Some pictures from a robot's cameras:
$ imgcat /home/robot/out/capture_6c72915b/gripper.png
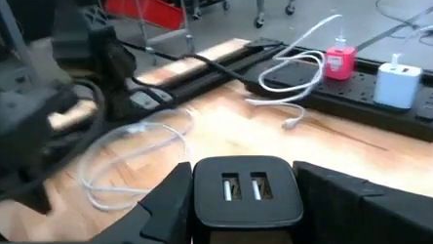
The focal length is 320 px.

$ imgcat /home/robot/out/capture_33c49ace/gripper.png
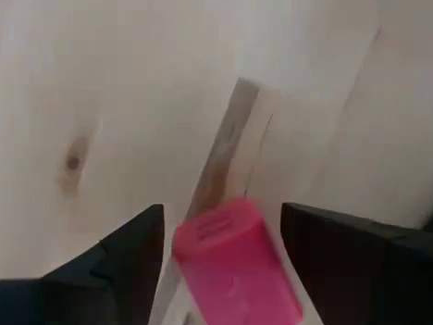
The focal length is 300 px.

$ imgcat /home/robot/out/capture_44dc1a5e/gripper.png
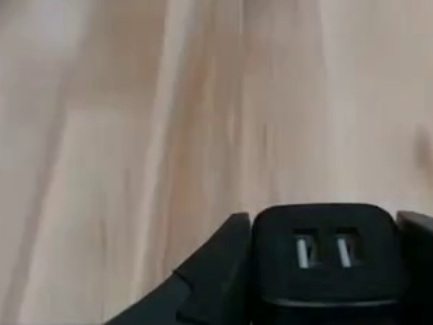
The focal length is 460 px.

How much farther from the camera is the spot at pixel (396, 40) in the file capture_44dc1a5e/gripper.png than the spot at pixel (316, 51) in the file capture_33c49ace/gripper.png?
11.5cm
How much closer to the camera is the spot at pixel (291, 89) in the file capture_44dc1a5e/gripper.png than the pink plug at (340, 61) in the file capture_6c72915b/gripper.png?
23.2cm
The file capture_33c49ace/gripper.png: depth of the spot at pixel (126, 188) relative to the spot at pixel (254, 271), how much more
2.6cm
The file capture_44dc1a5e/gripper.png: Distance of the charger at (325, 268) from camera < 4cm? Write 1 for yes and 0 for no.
0
